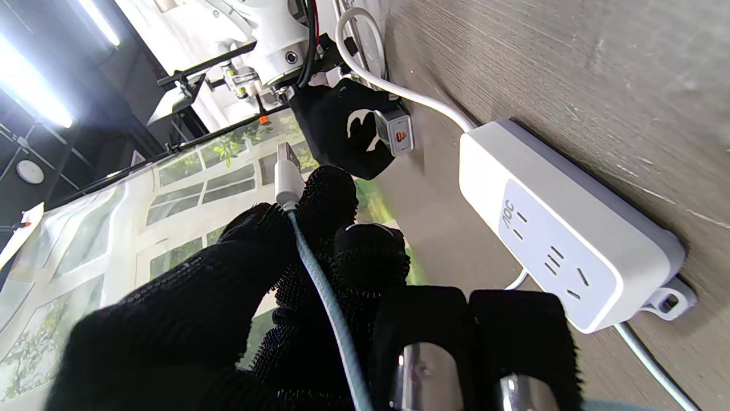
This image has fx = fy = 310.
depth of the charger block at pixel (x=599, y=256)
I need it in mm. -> 109 millimeters from the camera.
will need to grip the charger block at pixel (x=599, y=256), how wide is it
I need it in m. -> Just about 0.050 meters.
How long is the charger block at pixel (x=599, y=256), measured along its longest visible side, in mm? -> That's around 104 millimeters.
